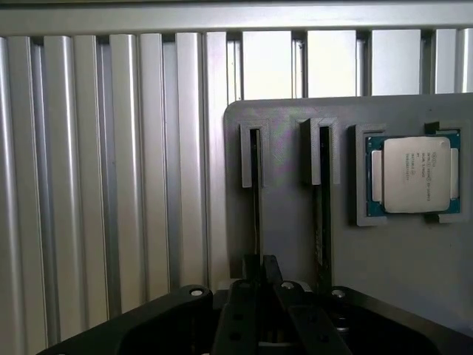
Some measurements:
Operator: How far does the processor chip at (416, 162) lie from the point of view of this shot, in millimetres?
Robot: About 159 mm
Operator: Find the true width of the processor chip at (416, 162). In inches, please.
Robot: About 1.5 in
